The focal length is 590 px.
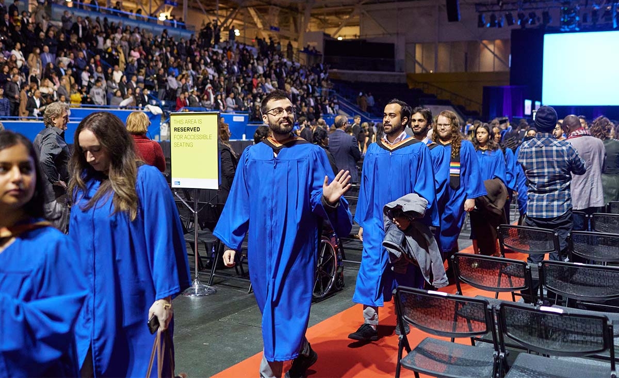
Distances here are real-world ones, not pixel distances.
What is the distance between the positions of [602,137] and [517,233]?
293cm

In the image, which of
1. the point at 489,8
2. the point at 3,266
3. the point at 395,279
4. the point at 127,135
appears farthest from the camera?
the point at 489,8

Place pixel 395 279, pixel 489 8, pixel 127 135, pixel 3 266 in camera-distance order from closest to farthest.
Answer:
pixel 3 266 < pixel 127 135 < pixel 395 279 < pixel 489 8

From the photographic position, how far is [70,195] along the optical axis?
2674 mm

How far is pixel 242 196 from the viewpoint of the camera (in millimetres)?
3697

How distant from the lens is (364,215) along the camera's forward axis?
15.3 feet

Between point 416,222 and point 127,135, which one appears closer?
point 127,135

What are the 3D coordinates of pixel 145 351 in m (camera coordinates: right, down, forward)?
(-0.68, 0.67, 2.45)

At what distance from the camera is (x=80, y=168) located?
256 cm

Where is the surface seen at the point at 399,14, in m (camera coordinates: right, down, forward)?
(5.32, -10.31, 34.91)

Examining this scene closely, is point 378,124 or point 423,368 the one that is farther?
point 378,124

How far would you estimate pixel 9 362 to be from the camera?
166 cm

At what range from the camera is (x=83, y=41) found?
55.4ft

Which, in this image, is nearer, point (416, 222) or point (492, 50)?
point (416, 222)

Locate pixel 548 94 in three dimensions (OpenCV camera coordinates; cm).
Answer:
(798, -316, 1973)

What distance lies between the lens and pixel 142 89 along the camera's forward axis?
16094 mm

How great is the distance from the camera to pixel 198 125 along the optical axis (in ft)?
19.4

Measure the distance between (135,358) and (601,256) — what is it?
3852 millimetres

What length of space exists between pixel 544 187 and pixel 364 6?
32258mm

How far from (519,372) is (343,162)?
6.85 meters

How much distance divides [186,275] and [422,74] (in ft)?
110

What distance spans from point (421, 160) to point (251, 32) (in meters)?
33.9

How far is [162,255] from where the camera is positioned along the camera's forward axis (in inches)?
95.7
